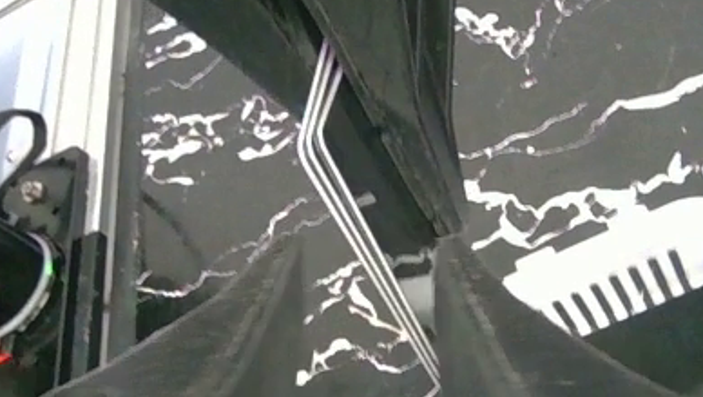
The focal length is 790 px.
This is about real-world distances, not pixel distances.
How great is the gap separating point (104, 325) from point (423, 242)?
30.2 cm

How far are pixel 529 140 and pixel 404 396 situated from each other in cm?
12.5

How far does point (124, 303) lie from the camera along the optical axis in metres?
0.432

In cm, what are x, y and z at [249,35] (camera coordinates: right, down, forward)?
(-1.9, -3.0, 14.6)

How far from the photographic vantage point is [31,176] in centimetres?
52.4

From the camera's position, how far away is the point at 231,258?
1.342ft

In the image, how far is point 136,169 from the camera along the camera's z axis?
484 millimetres

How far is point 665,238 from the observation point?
262mm

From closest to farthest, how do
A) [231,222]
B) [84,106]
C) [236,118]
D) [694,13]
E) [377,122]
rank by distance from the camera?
[377,122] → [694,13] → [231,222] → [236,118] → [84,106]

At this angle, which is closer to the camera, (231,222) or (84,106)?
(231,222)

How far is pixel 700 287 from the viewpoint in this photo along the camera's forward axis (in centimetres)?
27.6

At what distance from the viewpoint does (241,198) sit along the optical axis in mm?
426

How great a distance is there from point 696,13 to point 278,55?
0.262m

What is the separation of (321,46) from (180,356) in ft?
0.271

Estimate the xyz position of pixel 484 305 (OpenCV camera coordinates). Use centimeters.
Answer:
(1.8, 1.4, 10.5)

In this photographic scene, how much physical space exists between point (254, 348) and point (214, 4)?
0.235 feet

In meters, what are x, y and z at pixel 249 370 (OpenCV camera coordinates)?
(-0.011, 0.018, 0.085)

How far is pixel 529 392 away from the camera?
0.075m

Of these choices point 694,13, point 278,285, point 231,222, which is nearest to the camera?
point 278,285

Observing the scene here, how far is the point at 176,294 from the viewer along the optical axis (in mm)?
416

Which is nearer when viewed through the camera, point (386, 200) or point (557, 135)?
point (386, 200)

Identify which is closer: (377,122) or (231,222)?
(377,122)

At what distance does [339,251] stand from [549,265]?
126 millimetres
